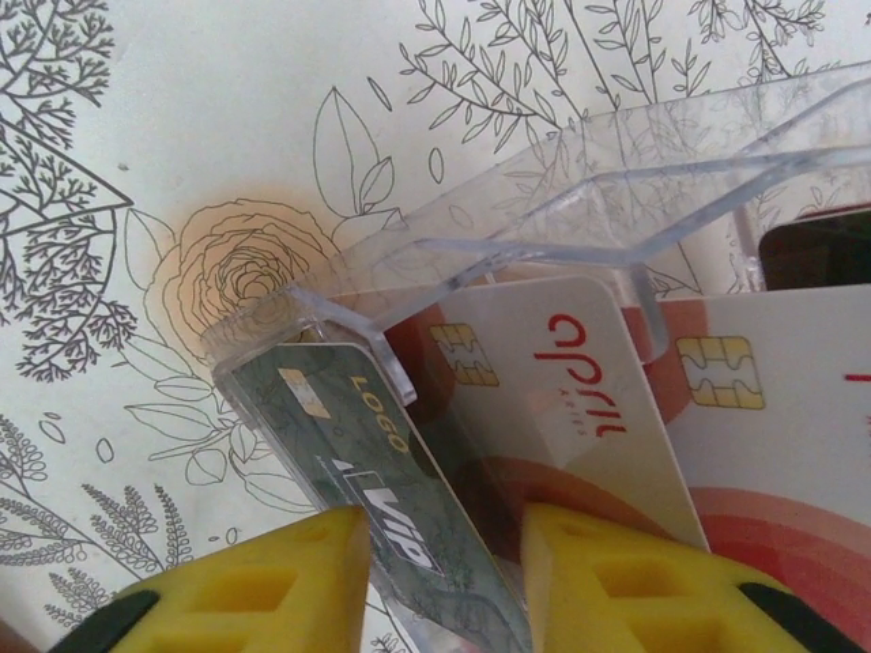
If the pale credit cards located at (585, 408) and the dark grey-green card located at (387, 468) were swept rightward together in the camera's view, which of the dark grey-green card located at (387, 468) or the pale credit cards located at (585, 408) would be at the back, liable to be bumped from behind?
the dark grey-green card
To list the dark grey-green card located at (387, 468) ahead of the pale credit cards located at (585, 408) when naming things across the image from one edge to the other, which edge, left or right, do you begin at?
left
